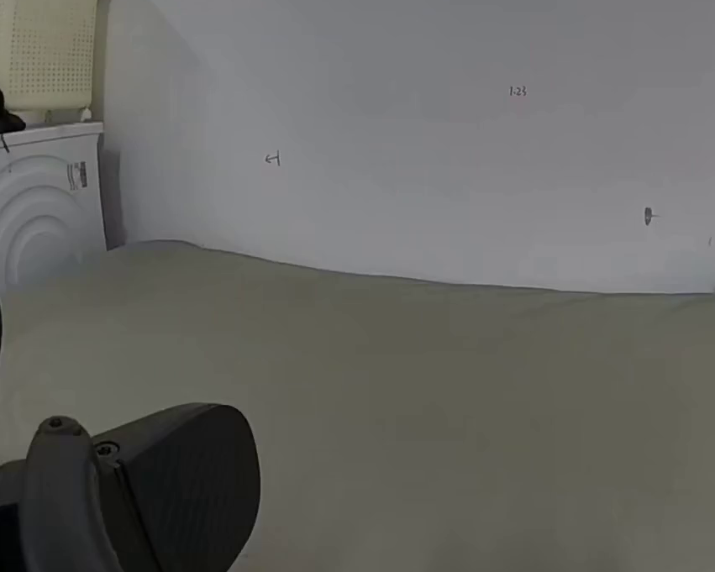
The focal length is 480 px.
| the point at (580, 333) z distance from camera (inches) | 33.3 |
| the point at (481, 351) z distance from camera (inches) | 32.3 |
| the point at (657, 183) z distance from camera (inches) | 37.3 |
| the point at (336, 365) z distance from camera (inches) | 31.5 |
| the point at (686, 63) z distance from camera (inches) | 32.4 |
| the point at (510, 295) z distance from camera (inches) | 41.5 |
